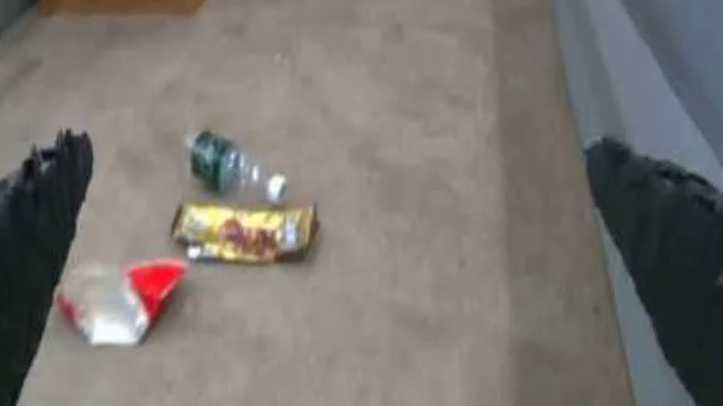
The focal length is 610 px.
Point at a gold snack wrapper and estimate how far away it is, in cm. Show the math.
Pixel: (223, 233)
Edge pixels: (172, 232), (315, 234)
Apparent span = √((315 − 172)² + (234 − 232)²) = 143 px
Real span ≈ 20.1 cm
Distance from the camera = focal length × real span / apparent span = 610 × 20.1 / 143 = 85.7 cm
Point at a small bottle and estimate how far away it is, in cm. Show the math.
Pixel: (231, 173)
Edge pixels: (187, 142), (278, 204)
Apparent span = √((278 − 187)² + (204 − 142)²) = 110 px
Real span ≈ 16.0 cm
Distance from the camera = focal length × real span / apparent span = 610 × 16.0 / 110 = 88.7 cm
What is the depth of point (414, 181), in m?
0.926
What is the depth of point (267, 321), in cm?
75.1
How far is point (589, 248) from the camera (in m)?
0.795
